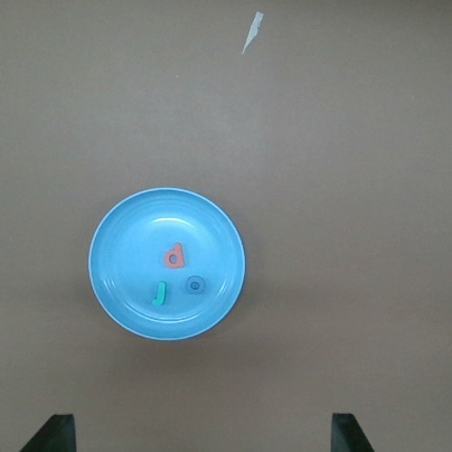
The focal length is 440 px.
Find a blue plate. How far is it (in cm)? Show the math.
Location: (167, 259)
Edge pixels: (88, 264), (244, 264)
Size in the image = 244 - 88 = 156 px
Physical size ≈ 19.8 cm
Depth = focal length * physical size / size in the image = 440 * 19.8 / 156 = 55.8 cm
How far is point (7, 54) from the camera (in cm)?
53.0
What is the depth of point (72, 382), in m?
0.593
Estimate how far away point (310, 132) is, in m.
0.569
